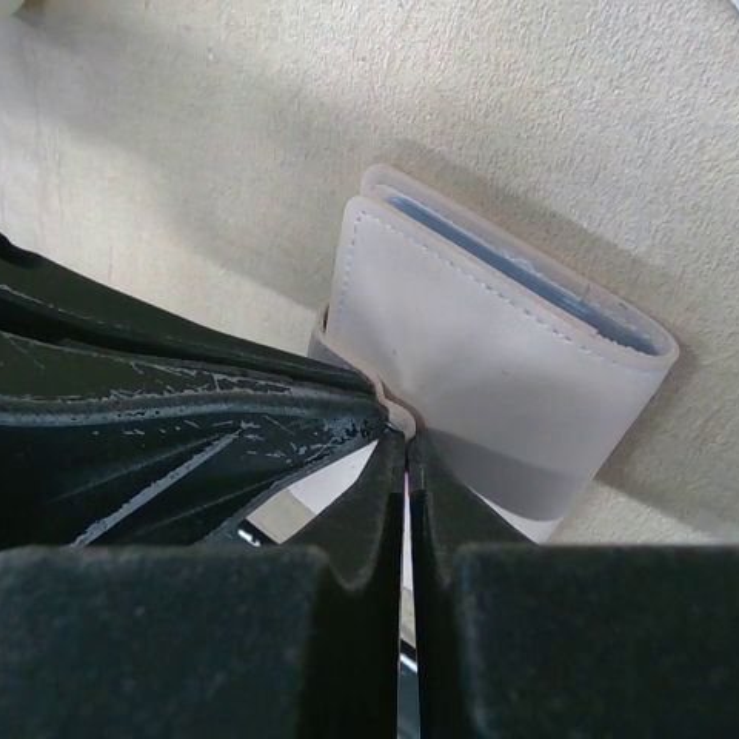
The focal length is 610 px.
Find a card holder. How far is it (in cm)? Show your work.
Location: (490, 347)
Edge pixels: (338, 252), (614, 444)
Span in pixels = √((614 - 338)² + (444 - 252)²) = 336 px
Actual span ≈ 7.1 cm
Depth = focal length · actual span / span in pixels = 610 · 7.1 / 336 = 12.9 cm
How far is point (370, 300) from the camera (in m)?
0.136
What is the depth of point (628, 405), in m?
0.115
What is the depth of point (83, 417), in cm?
9.5
